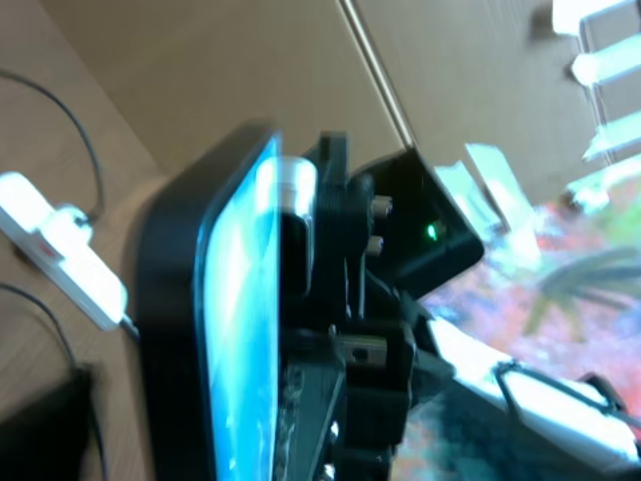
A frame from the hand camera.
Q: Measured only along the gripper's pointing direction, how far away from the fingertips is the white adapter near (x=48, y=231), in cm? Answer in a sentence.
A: Only counting the approach direction, the white adapter near (x=48, y=231) is forward of the fingertip plane by 33.3 cm.
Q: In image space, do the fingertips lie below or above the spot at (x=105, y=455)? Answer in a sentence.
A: In the frame, the fingertips are above the spot at (x=105, y=455).
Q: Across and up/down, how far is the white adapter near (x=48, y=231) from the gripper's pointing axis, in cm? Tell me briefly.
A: Move the gripper 22.9 cm left and 11.5 cm down.
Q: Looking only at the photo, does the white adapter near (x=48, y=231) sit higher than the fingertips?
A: Yes.
